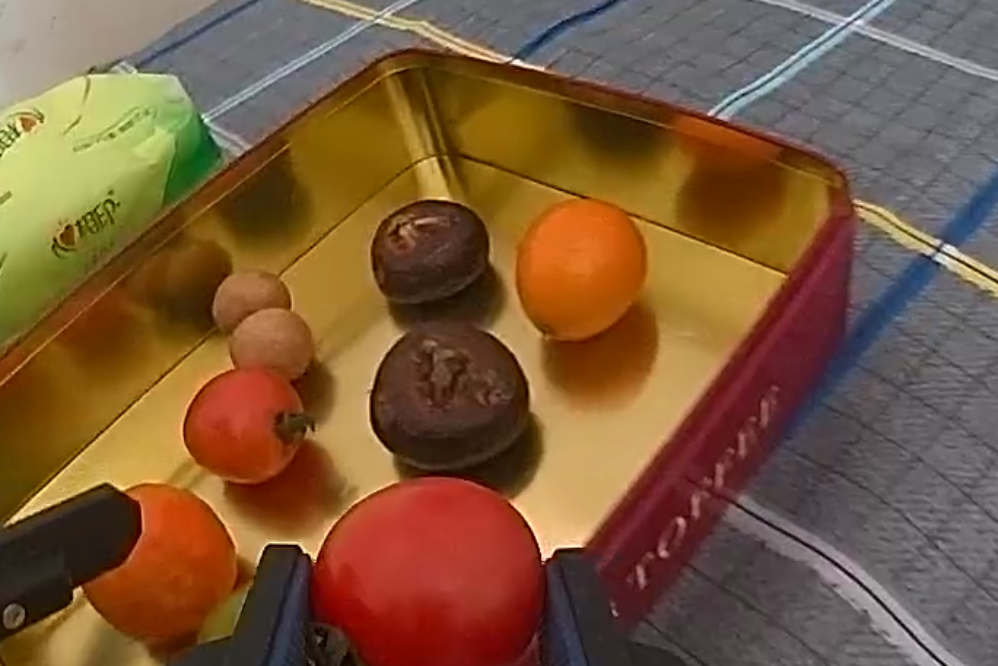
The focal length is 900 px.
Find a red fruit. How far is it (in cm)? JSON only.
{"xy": [429, 570], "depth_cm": 10.8}
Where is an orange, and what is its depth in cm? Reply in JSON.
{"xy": [582, 253], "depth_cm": 23.7}
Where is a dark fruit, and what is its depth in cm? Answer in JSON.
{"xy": [454, 392], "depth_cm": 22.4}
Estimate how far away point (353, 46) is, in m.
0.431
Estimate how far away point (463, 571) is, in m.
0.108
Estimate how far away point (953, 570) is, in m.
0.176
